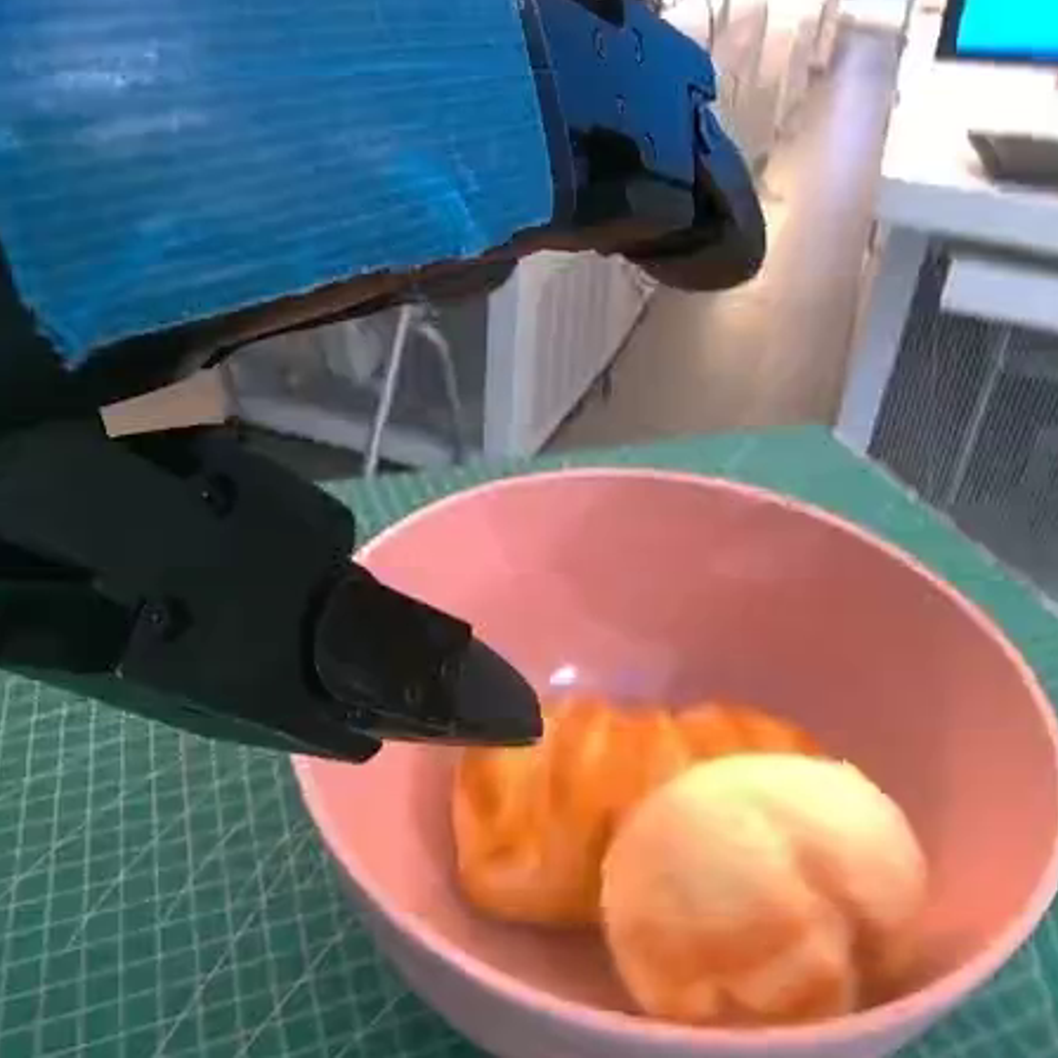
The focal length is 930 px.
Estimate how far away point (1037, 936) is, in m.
0.290
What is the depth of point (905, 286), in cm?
116.0
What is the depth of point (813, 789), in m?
0.211
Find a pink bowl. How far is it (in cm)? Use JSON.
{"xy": [617, 584], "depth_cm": 33.2}
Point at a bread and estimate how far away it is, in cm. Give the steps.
Location: (763, 879)
Endpoints: (603, 890), (924, 890)
Apparent size = 924 − 603 = 321 px
True size ≈ 7.2 cm
Depth = focal length × true size ÷ apparent size = 930 × 7.2 ÷ 321 = 20.9 cm
